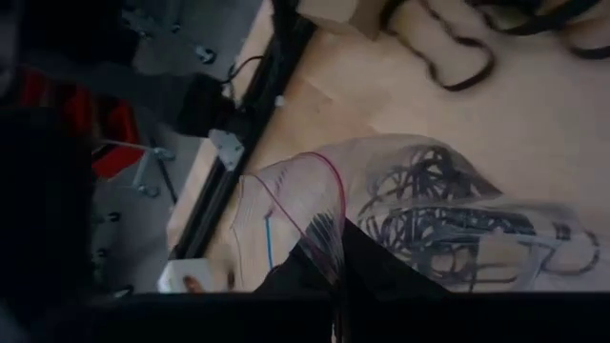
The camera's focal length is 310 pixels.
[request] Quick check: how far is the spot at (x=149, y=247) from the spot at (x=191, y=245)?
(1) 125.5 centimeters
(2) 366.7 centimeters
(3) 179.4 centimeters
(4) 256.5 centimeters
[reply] (4) 256.5 centimeters
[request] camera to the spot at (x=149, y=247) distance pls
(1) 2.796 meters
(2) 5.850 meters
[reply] (1) 2.796 meters
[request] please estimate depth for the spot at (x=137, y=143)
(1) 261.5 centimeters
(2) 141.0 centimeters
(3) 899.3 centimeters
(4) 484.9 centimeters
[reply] (1) 261.5 centimeters
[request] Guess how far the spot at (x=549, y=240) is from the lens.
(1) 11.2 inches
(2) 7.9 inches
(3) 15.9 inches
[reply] (2) 7.9 inches
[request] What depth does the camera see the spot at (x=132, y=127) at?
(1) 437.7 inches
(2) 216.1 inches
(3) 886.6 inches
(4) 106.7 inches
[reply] (4) 106.7 inches
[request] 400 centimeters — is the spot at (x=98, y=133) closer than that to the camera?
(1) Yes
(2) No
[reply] (1) Yes
